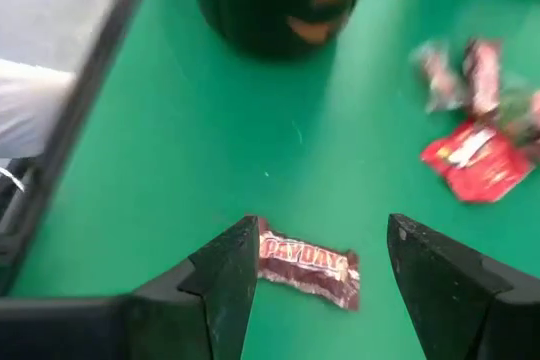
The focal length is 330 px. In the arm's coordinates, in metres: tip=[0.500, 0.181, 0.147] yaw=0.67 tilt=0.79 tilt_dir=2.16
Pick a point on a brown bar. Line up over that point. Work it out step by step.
Brown bar: pixel (307, 269)
Going straight down, the gripper lands at: (289, 283)
Error right in the image ≈ 0.012 m
Error up in the image ≈ 0.009 m
Image right, in the arm's axes = (cos(yaw), sin(yaw)) = (cos(0.67), sin(0.67)) = (0.784, 0.621)
Image up, in the arm's axes = (-sin(yaw), cos(yaw)) = (-0.621, 0.784)
Move = error right × image right + error up × image up = 0.012 × (0.784, 0.621) + 0.009 × (-0.621, 0.784) = (0.004, 0.015) m
Goal = tip + move = (0.500, 0.181) + (0.004, 0.015) = (0.504, 0.196) m
Length of the move = √(0.004² + 0.015²) = 0.016 m
Lined up to begin with (within 0.02 m)? 0.016 < 0.02, so yes
